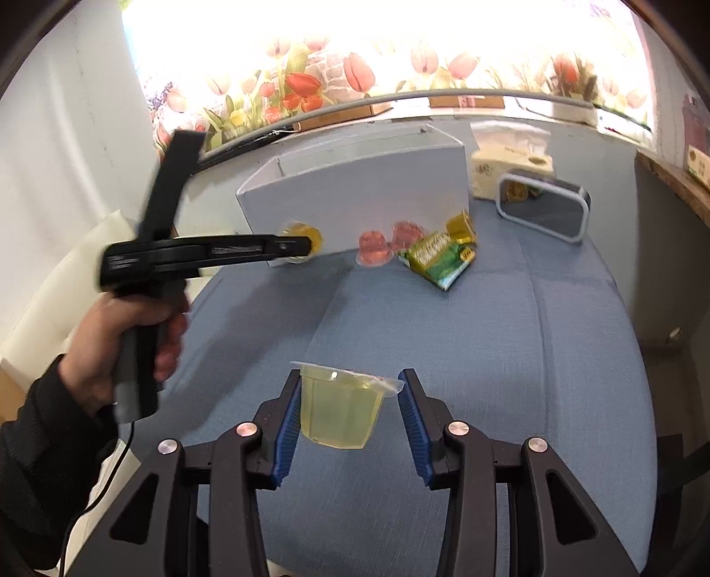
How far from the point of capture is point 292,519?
0.466 ft

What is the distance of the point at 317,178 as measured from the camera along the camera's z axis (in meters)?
0.289

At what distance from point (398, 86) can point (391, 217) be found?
36.9 cm

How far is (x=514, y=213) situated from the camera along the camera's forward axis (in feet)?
1.052

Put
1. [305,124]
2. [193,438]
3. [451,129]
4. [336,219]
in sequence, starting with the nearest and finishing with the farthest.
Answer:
[193,438] → [336,219] → [451,129] → [305,124]

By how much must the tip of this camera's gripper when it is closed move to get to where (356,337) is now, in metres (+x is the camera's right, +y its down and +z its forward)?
(0.004, -0.008, 0.120)

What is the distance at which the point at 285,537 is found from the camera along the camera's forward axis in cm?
13.2

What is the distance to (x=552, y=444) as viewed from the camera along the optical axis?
133mm

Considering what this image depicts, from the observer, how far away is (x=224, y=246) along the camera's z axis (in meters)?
0.155

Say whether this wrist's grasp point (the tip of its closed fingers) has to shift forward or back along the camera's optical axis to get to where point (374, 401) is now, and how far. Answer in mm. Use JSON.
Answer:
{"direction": "back", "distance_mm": 31}

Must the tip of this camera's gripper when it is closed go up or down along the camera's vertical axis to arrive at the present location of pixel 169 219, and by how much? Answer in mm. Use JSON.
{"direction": "up", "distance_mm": 92}

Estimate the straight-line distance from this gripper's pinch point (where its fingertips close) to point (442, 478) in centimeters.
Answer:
7.1

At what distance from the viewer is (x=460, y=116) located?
438 mm

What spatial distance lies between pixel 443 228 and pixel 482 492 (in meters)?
0.329

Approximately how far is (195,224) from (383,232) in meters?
0.950

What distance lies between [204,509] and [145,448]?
11.3 cm

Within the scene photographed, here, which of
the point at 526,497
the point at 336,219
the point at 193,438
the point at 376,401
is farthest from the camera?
the point at 336,219

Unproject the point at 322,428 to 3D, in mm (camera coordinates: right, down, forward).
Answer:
(-12, 53, 110)

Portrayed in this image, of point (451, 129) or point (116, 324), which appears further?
point (451, 129)

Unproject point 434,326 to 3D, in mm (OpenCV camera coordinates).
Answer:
(75, 18, 235)

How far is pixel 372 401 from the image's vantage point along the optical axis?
99mm

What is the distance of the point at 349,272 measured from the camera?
322mm

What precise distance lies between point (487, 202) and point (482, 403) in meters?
0.337

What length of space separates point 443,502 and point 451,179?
319 mm

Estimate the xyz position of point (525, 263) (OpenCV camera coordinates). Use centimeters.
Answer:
(19.9, -4.8, 26.2)

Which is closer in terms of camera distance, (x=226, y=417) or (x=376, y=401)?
(x=376, y=401)

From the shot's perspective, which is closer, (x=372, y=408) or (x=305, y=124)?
(x=372, y=408)
